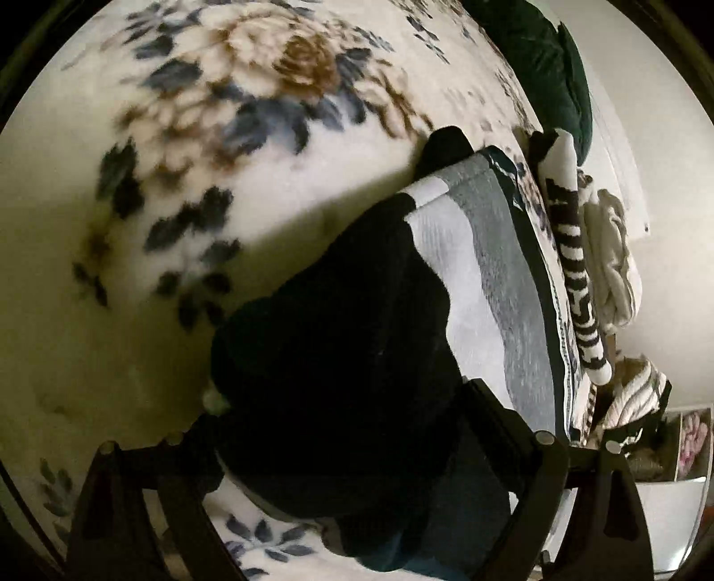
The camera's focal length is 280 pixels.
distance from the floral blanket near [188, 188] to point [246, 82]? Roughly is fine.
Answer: ~6 centimeters
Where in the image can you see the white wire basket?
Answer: I can't see the white wire basket here.
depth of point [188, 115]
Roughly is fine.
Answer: ~7 centimeters
